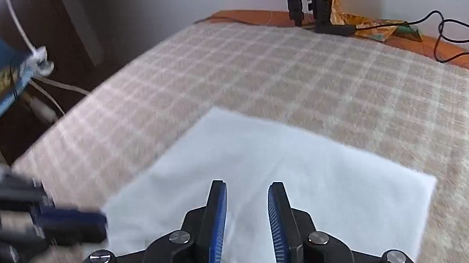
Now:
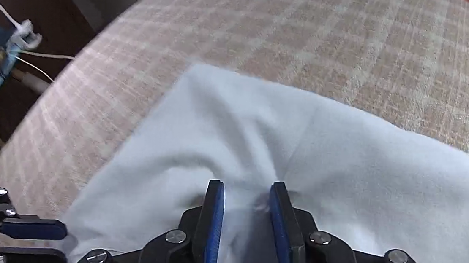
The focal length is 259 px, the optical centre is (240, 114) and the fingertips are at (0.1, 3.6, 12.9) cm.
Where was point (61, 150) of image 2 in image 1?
[87, 166]
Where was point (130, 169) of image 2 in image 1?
[154, 186]
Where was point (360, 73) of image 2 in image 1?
[333, 119]
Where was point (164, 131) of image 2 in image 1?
[184, 158]
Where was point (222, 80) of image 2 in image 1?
[231, 120]
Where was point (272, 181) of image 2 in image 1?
[270, 182]
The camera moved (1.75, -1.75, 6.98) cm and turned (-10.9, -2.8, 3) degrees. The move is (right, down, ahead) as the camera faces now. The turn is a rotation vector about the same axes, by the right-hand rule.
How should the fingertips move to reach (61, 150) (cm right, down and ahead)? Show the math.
Same point in image 1: (87, 166)
Lens distortion: too large to triangulate
Estimated depth: about 24.4 cm
Right of the camera: about -20.6 cm
Down from the camera: about 4.1 cm
Offset = (right, down, depth) - fingertips = (-20.6, 4.1, 24.4) - (0.1, 3.6, 12.9) = (-20.7, 0.5, 11.5) cm
Between the fingers? no
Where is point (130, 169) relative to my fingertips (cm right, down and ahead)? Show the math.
Same point in image 1: (154, 186)
Lens distortion: too large to triangulate
Estimated depth: about 16.4 cm
Right of the camera: about -7.6 cm
Down from the camera: about 3.8 cm
Offset = (right, down, depth) - fingertips = (-7.6, 3.8, 16.4) - (0.1, 3.6, 12.9) = (-7.7, 0.2, 3.5) cm
Between the fingers? no
